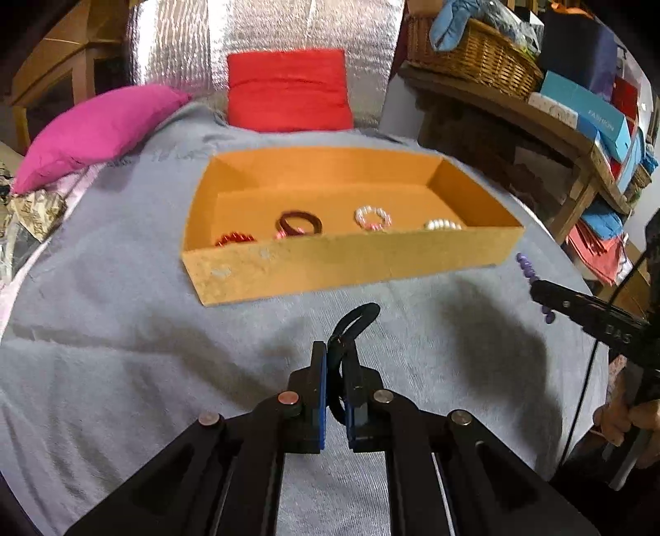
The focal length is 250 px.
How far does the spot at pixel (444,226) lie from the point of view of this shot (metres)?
It's roughly 0.303 metres from the lens.
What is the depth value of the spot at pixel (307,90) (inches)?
It's 24.6 inches away.
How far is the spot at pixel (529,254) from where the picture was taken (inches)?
Depth: 12.6 inches.
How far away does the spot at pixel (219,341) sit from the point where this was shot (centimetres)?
18.3 centimetres.
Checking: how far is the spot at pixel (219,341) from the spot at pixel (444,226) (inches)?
It comes to 11.5 inches.
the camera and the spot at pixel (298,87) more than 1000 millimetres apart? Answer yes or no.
No.
